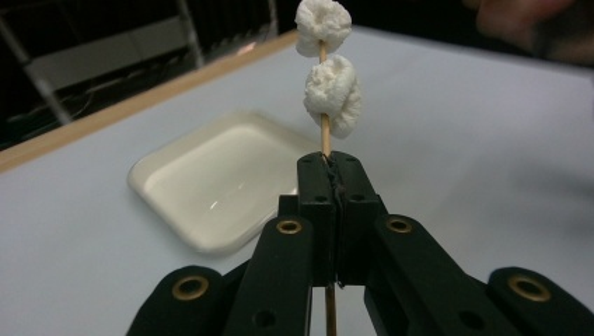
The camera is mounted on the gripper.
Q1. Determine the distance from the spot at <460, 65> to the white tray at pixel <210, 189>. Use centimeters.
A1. It's about 40 centimeters.

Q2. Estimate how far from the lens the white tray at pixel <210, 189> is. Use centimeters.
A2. Roughly 28 centimeters from the viewpoint.

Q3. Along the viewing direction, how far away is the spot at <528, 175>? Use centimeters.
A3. 27 centimeters from the camera.

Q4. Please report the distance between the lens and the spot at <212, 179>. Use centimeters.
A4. Around 29 centimeters.

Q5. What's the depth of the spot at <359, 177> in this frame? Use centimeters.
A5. Depth: 9 centimeters.

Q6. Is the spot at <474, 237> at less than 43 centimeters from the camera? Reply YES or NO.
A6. YES.

